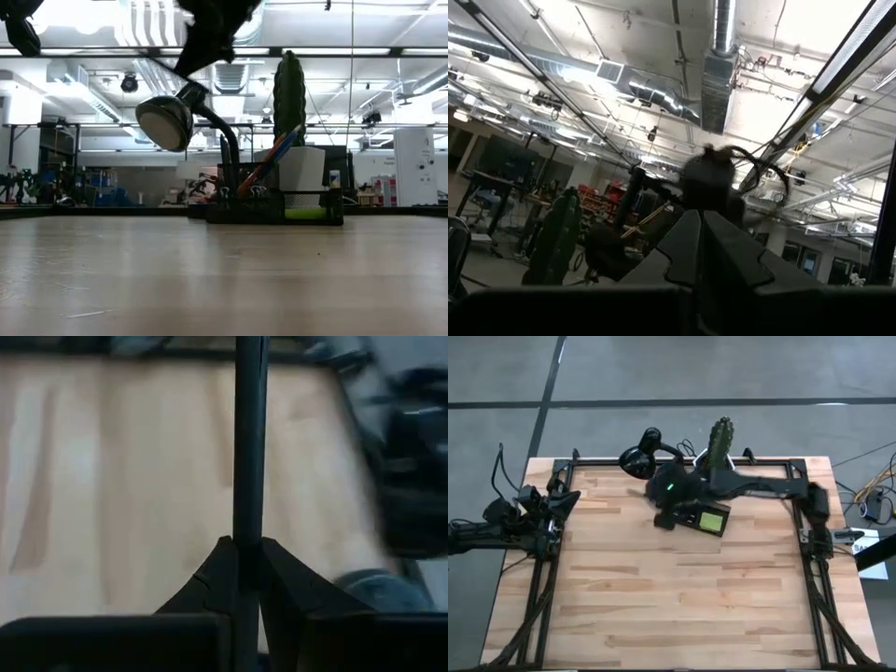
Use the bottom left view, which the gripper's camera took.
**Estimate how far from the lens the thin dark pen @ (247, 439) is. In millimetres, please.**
92

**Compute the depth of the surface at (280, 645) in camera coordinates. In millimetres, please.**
74

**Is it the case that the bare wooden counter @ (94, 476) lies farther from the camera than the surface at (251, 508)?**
Yes.

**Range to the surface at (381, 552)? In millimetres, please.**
372

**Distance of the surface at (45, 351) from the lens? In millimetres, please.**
393

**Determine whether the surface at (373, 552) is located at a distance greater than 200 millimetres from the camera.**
Yes.

